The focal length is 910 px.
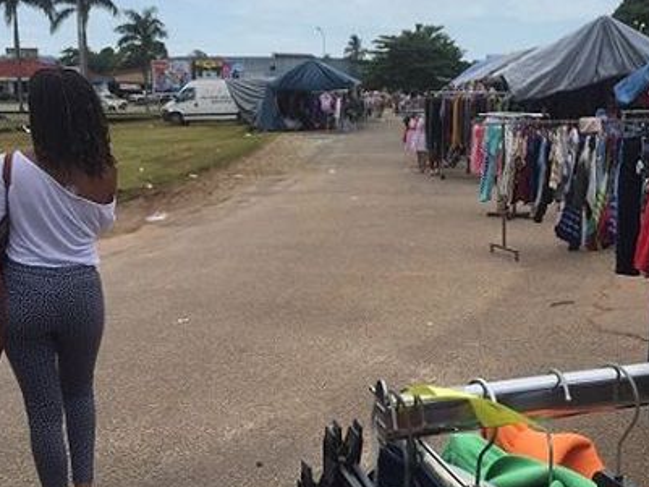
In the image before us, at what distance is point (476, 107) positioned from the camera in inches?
722

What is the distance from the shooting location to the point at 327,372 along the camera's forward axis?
239 inches

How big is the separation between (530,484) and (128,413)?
4.13m

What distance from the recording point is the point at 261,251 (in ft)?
34.9

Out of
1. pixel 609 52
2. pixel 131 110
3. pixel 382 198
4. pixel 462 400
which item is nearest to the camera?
pixel 462 400

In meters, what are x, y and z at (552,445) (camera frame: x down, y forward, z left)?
(0.40, 1.76, -0.45)

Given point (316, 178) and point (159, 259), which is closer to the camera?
point (159, 259)

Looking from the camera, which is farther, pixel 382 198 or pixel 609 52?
pixel 609 52

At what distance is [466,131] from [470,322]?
11.8m

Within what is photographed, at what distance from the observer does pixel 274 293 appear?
8.42 meters

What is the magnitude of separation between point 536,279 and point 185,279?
3.46m

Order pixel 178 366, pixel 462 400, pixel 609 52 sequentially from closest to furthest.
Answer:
pixel 462 400 → pixel 178 366 → pixel 609 52

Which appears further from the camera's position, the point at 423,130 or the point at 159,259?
the point at 423,130

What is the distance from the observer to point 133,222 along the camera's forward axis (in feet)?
44.8

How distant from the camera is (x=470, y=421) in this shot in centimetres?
153

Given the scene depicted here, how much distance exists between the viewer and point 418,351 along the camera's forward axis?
21.2ft

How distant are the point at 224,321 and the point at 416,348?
5.67 feet

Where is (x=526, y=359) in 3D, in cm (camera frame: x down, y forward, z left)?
(80, 622, -139)

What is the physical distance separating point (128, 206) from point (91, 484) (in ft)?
37.9

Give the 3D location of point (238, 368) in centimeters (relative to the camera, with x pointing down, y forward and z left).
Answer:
(85, 622, 58)

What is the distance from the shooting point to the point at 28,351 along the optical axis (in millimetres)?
3640

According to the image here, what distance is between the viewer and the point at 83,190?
3.71 m

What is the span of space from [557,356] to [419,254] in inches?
160
